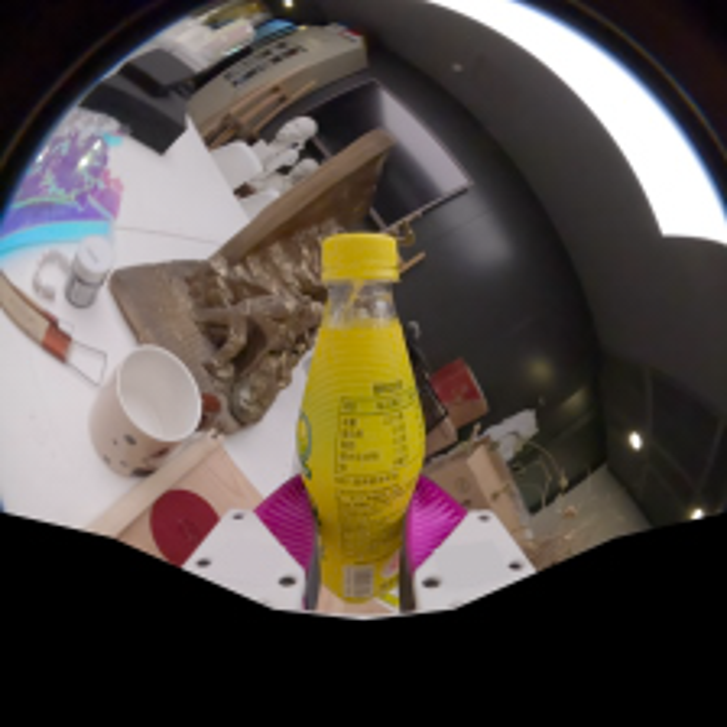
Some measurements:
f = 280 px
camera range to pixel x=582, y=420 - 2.734 meters
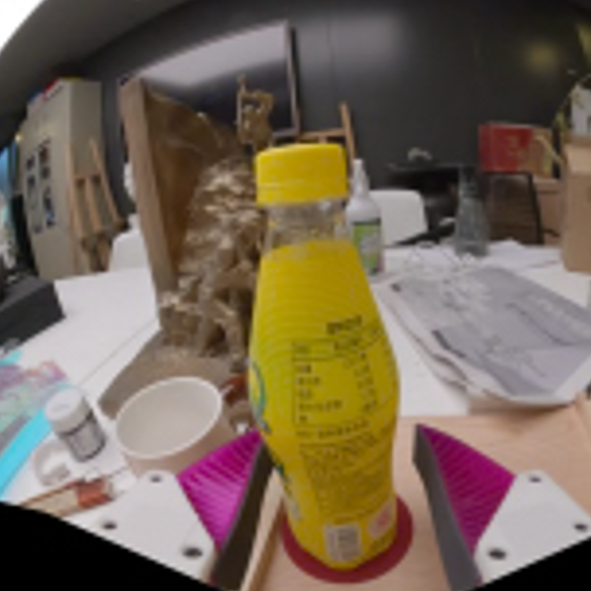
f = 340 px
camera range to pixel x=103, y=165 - 2.401 meters
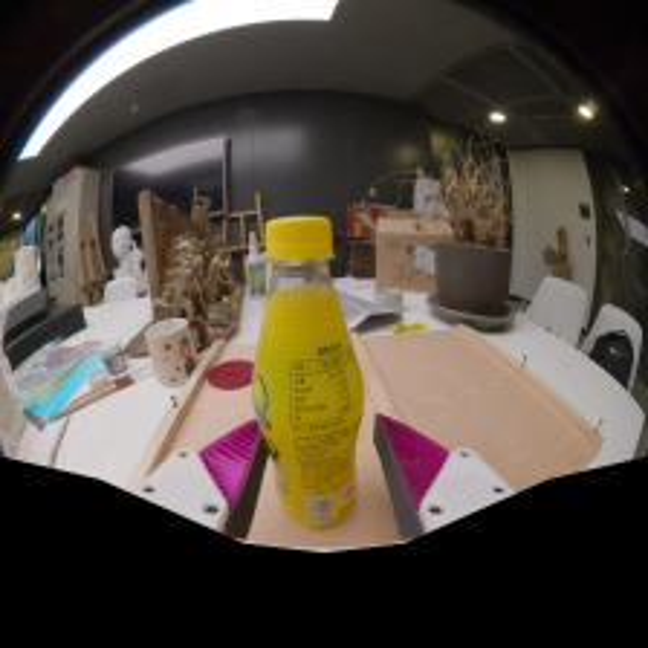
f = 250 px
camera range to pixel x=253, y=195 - 2.203 meters
